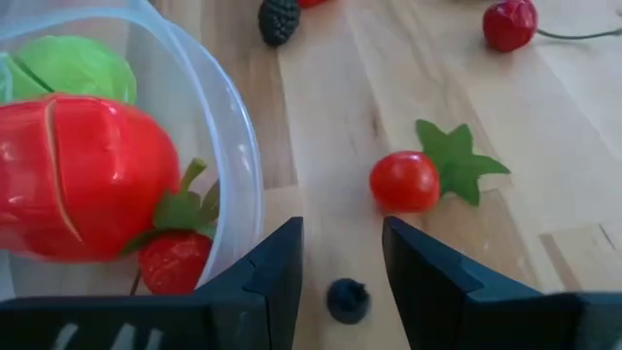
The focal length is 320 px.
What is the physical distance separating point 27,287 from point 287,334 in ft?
0.370

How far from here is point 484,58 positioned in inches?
6.27

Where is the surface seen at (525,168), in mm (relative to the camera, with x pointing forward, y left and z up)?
(131, -87, 3)

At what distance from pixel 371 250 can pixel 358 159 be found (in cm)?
4.0

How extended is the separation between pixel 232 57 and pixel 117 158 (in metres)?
0.103

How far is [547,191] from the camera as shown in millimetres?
126

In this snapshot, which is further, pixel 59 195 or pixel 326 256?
pixel 326 256

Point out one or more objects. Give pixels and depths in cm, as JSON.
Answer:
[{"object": "small red tomato", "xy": [405, 182], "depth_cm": 11.4}]

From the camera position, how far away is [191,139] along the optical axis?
14.8cm

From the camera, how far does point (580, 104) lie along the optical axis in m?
0.143

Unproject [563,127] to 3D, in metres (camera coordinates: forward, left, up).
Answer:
(0.139, -0.109, 0.022)

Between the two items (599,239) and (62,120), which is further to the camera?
(599,239)

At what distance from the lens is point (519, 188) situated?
127 mm

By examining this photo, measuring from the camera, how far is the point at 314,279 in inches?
4.61

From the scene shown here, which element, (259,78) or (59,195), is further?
(259,78)

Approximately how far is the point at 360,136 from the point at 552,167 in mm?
81

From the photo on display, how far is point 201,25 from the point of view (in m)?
0.188

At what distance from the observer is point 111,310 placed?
0.035 m
